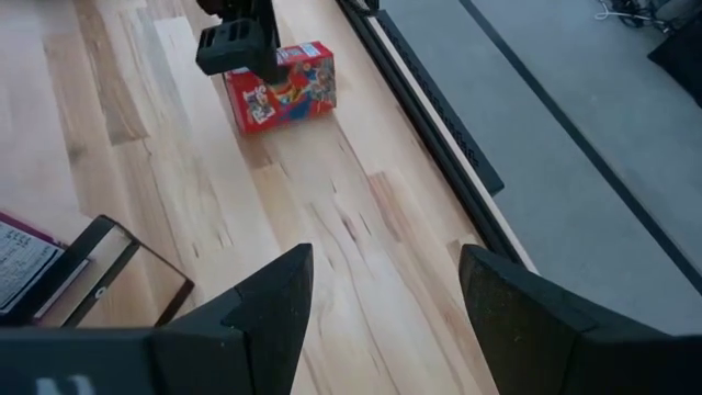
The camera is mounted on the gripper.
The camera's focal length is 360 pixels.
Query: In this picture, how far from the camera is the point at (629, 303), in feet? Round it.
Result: About 5ft.
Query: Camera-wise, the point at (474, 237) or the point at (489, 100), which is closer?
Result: The point at (474, 237).
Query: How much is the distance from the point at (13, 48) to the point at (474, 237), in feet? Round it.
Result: About 2ft.
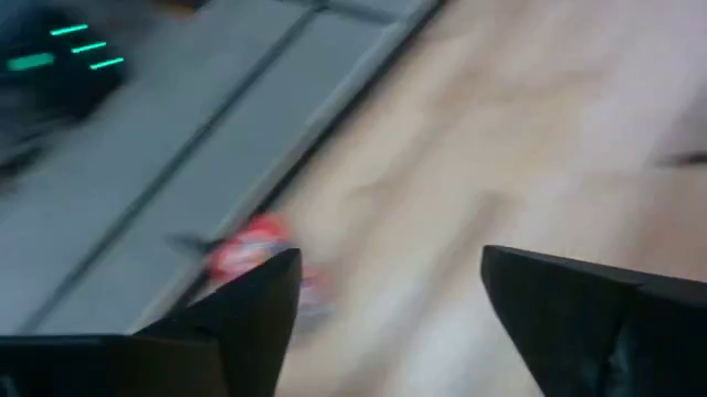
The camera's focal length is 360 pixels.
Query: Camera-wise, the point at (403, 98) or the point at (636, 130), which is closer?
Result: The point at (636, 130).
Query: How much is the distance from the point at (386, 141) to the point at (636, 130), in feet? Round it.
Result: About 1ft.
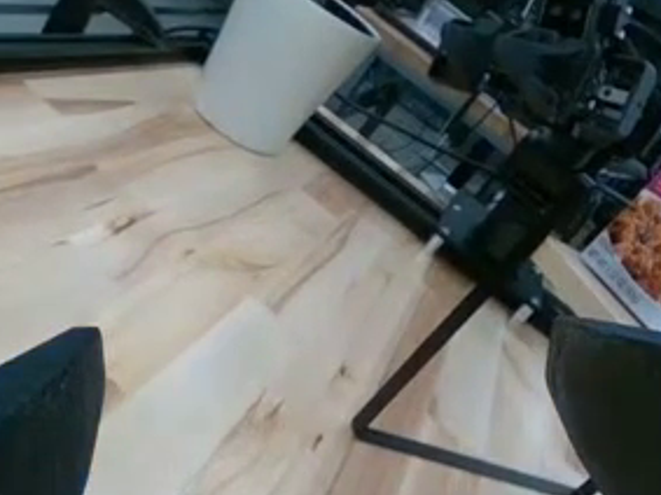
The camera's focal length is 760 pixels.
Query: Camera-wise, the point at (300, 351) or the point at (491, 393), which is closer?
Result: The point at (300, 351).
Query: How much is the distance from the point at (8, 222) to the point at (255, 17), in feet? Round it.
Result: About 1ft.
